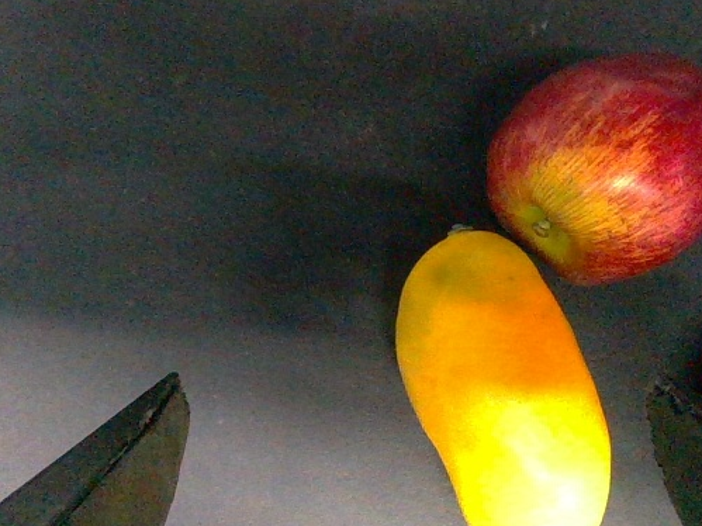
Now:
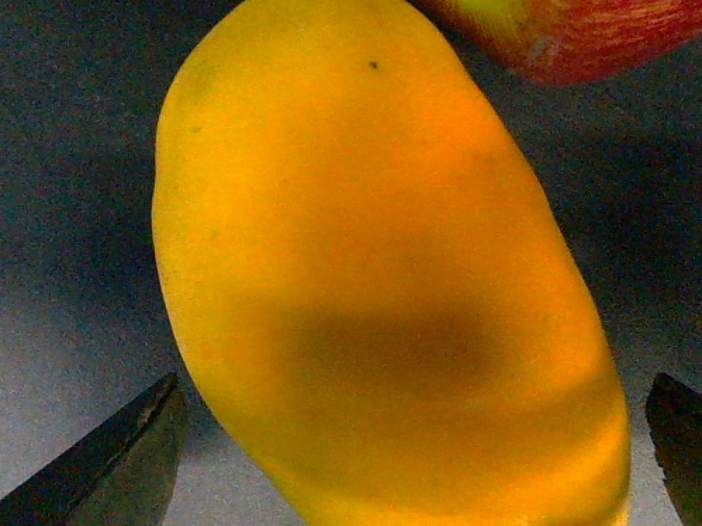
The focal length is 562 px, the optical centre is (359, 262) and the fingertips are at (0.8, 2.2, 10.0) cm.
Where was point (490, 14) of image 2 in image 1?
[553, 255]
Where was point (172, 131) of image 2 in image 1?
[424, 293]
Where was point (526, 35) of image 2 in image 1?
[569, 268]
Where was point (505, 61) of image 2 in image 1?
[560, 274]
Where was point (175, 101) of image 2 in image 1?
[421, 279]
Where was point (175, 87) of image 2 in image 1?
[422, 273]
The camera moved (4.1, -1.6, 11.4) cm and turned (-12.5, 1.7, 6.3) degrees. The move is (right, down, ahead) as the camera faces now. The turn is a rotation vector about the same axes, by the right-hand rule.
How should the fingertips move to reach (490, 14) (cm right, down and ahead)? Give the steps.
In image 1: (553, 255)
Lens distortion: small
Without the rotation = (553, 255) rotated by (12.5, -1.7, -6.3) degrees = (531, 110)
Parallax in y = 110 − 14 = 96 px
Pixels from centre = 110 − 262 = -152 px
Depth = (focal length × move down − pixels from centre × move ahead) / parallax = (562 × (-1.6) − (-152) × 11.4) / 96 = (-899.2 − (-1732.8)) / 96 = 833.6 / 96 = 8.7 cm
Right of the camera = (x − centre x) × depth / focal length = (490 − 359) × 8.7 / 562 = 2.0 cm
Down from the camera = (y − centre y) × depth / focal length = (14 − 262) × 8.7 / 562 = -3.8 cm
Offset = (right, down, depth) − fingertips = (2.0, -3.8, 8.7) − (0.8, 2.2, 10.0) = (1.2, -6.0, -1.3) cm
Would closing now pinch that exact spot? no
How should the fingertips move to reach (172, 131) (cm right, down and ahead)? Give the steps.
In image 1: (424, 293)
Lens distortion: small
Without the rotation = (424, 293) rotated by (12.5, -1.7, -6.3) degrees = (404, 163)
Parallax in x = 404 − 172 = 232 px
Pixels from centre = 404 − 359 = 45 px
Depth = (focal length × move right − pixels from centre × move ahead) / parallax = (562 × 4.1 − 45 × 11.4) / 232 = (2304.2 − 513) / 232 = 1791.2 / 232 = 7.7 cm
Right of the camera = (x − centre x) × depth / focal length = (172 − 359) × 7.7 / 562 = -2.6 cm
Down from the camera = (y − centre y) × depth / focal length = (131 − 262) × 7.7 / 562 = -1.8 cm
Offset = (right, down, depth) − fingertips = (-2.6, -1.8, 7.7) − (0.8, 2.2, 10.0) = (-3.4, -4.0, -2.3) cm
Would closing now pinch that exact spot? no
